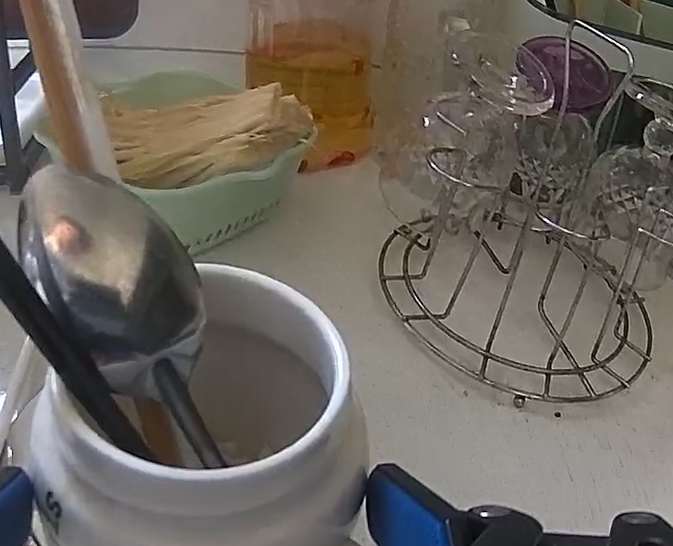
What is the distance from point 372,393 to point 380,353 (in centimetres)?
2.9

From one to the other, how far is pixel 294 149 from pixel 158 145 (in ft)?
0.25

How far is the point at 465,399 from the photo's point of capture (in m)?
0.32

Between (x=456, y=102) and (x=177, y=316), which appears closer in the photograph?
(x=177, y=316)

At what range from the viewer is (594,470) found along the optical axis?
0.30 m

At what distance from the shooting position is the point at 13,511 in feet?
0.35

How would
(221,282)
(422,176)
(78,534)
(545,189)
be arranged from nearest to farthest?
(78,534) < (221,282) < (545,189) < (422,176)

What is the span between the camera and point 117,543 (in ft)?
0.36

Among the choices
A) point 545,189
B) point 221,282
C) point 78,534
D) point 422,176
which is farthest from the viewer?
point 422,176

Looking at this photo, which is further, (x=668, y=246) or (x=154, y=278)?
(x=668, y=246)

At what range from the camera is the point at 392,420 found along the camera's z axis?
306 mm

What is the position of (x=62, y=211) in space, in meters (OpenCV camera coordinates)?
(-0.051, -0.012, 0.119)

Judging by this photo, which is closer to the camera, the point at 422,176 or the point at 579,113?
the point at 579,113

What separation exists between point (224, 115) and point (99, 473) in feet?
0.89

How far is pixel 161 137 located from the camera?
36.0 centimetres

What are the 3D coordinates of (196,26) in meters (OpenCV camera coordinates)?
(-0.108, -0.205, 0.524)

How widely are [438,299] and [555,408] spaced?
3.63 inches

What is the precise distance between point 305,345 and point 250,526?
4.6cm

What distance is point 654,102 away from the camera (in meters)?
0.34

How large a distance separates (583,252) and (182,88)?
288mm

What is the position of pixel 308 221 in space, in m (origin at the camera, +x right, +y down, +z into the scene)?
(-0.017, -0.033, 0.425)

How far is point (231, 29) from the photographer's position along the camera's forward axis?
52.8cm

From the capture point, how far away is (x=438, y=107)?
368 mm
